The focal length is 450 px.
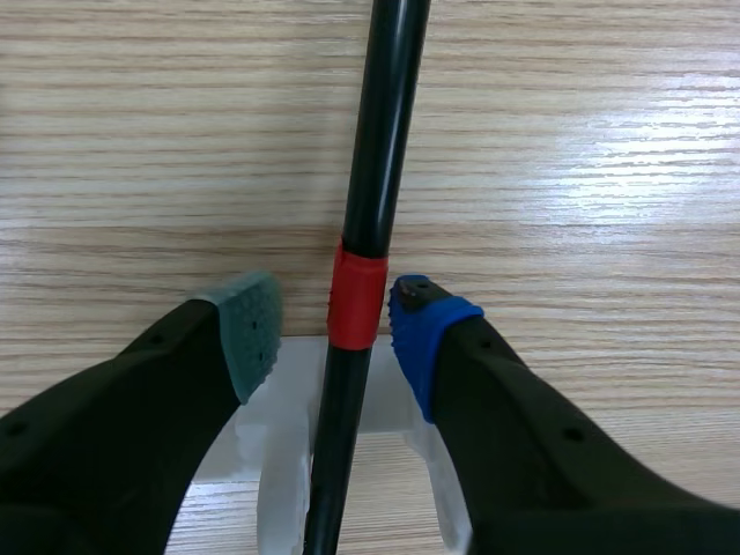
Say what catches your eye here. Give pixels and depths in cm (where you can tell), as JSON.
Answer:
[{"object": "black charging rod", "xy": [377, 152], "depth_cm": 8.8}, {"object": "white stand", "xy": [289, 461]}]

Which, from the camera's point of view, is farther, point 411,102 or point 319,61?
point 319,61

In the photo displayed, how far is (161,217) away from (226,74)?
46 mm

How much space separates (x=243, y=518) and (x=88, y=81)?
0.181m

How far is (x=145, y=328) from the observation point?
5.94 inches

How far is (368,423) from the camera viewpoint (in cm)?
15.3

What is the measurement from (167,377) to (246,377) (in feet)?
0.086

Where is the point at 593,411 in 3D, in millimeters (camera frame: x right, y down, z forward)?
(89, 56, 185)

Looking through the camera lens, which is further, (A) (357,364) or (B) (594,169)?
(B) (594,169)

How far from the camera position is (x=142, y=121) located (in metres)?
0.121

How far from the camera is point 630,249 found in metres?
0.151

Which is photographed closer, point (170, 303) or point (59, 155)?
point (59, 155)

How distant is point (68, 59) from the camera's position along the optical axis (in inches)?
4.42

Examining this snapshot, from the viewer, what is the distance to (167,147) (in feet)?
0.407

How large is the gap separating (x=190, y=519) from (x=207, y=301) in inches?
6.22

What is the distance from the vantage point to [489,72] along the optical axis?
0.400 feet

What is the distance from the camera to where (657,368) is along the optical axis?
178 millimetres

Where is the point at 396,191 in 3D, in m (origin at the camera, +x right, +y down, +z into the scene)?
(0.004, -0.017, 0.093)
